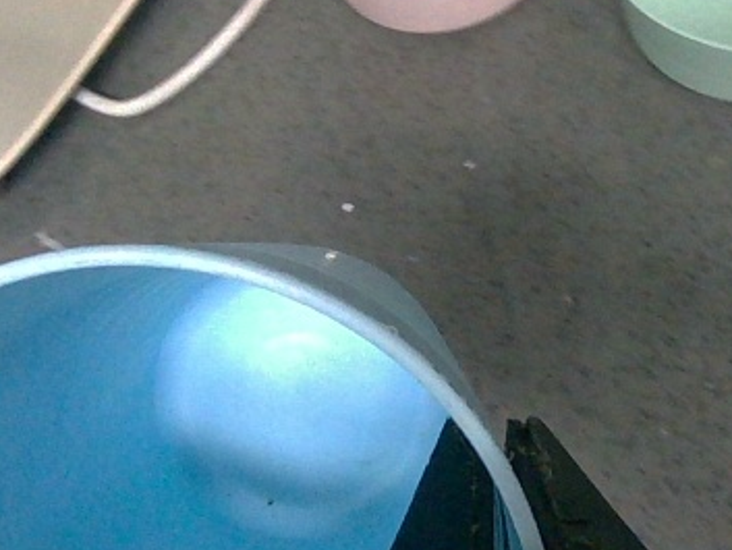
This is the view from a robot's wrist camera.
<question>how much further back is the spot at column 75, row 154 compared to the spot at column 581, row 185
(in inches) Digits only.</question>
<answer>2.5</answer>
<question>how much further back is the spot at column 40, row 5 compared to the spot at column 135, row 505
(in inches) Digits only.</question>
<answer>7.3</answer>
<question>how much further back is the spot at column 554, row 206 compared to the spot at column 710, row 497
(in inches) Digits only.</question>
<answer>1.9</answer>
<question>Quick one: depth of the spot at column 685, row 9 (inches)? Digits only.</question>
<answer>12.2</answer>
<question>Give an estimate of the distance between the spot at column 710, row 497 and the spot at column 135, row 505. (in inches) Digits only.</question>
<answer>7.1</answer>
